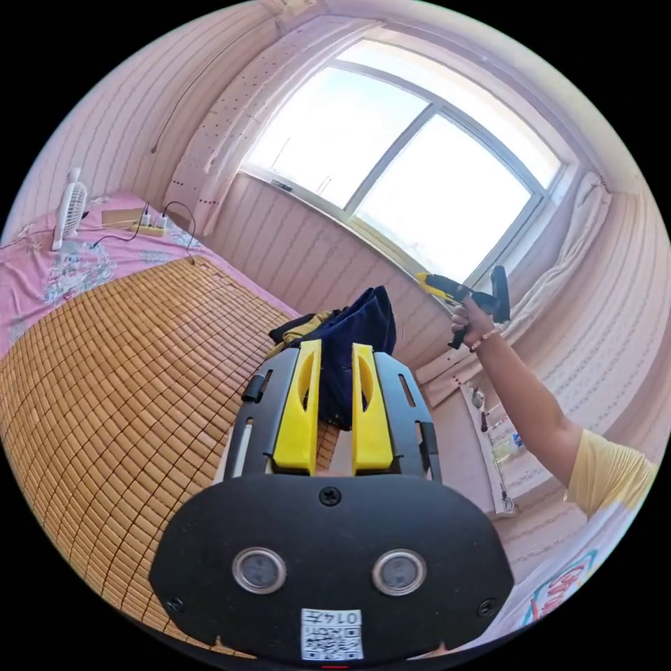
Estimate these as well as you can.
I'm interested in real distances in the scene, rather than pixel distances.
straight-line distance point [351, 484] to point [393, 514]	1.5 centimetres
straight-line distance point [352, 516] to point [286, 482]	2.1 centimetres
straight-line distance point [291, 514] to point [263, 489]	1.1 centimetres
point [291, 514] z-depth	4.0 centimetres
